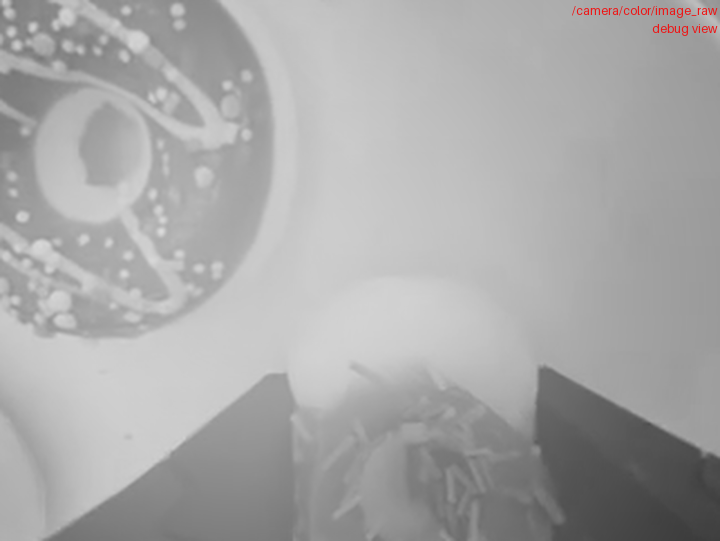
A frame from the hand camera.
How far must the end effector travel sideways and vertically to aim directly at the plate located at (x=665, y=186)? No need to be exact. Shift it 3 centimeters right and 3 centimeters up.
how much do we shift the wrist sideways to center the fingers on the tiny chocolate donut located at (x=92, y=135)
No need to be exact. 4 centimeters left.
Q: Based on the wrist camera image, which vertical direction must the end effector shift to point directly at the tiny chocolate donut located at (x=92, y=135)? The gripper should go up.
